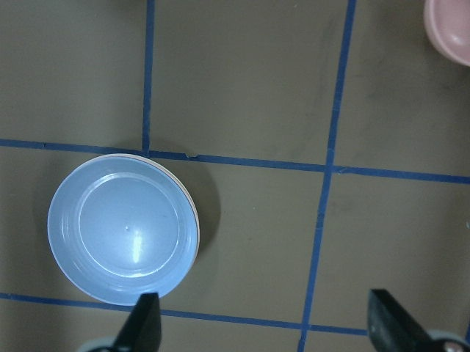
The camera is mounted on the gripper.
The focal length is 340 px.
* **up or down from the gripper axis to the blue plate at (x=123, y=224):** down
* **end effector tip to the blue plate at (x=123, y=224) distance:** 0.367m
